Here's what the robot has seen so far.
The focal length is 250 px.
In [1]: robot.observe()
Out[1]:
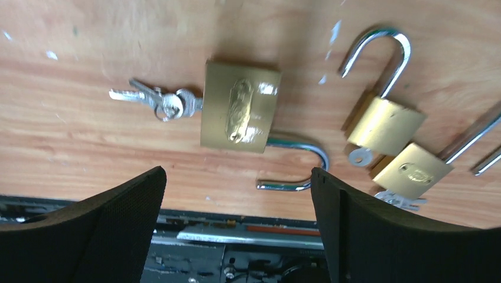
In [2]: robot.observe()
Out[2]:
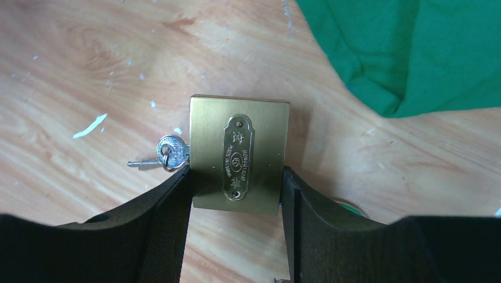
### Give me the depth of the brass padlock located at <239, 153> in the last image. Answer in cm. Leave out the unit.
13.0

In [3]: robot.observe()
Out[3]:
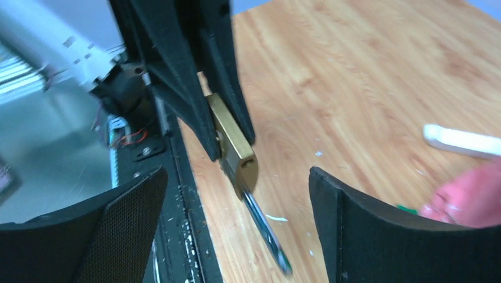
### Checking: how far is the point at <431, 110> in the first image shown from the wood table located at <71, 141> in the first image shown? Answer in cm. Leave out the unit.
29.1

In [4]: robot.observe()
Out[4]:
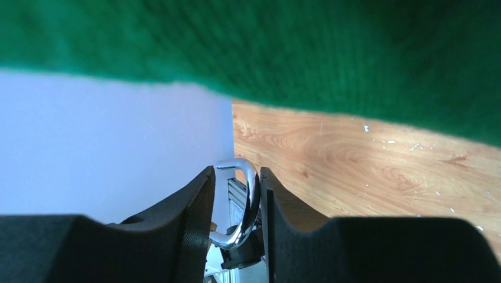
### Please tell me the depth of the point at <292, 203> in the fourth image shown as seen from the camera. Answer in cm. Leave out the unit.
8.9

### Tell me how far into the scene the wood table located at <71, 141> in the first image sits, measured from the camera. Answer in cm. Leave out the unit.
20.4

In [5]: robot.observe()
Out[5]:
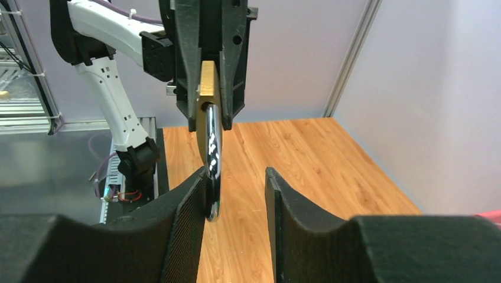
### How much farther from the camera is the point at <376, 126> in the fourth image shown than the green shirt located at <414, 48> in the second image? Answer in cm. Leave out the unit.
23.6

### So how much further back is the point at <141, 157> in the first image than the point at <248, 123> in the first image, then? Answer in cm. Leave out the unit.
2.9

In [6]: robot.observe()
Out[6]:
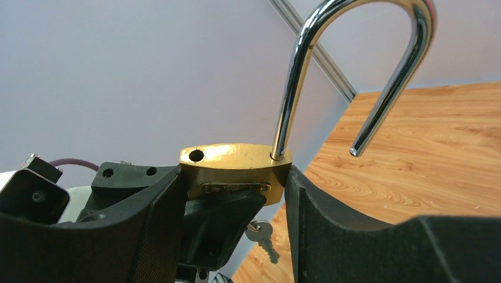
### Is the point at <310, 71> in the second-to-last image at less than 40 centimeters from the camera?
no

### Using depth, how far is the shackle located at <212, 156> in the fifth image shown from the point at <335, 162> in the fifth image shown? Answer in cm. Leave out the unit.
80.4

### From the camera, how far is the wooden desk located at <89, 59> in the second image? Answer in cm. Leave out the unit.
18.5

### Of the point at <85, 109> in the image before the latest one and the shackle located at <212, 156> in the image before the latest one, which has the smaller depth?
shackle located at <212, 156> in the image before the latest one

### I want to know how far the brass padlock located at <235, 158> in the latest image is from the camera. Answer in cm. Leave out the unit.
12.6

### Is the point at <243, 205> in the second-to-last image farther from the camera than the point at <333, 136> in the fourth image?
yes

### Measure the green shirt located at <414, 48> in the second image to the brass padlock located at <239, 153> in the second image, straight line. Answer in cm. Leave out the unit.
9.5

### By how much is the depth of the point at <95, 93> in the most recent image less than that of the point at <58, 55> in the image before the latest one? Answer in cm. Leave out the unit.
11.3

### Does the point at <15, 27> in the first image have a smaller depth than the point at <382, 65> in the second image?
no

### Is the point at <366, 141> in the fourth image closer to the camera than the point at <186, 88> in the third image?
no

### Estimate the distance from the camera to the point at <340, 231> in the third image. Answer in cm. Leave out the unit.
9.9

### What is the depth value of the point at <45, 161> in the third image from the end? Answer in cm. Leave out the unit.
63.5

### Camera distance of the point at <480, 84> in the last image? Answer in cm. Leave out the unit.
55.0

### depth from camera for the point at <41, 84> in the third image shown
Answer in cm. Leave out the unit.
69.4

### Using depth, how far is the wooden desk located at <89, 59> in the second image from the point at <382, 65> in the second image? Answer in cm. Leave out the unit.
19.7

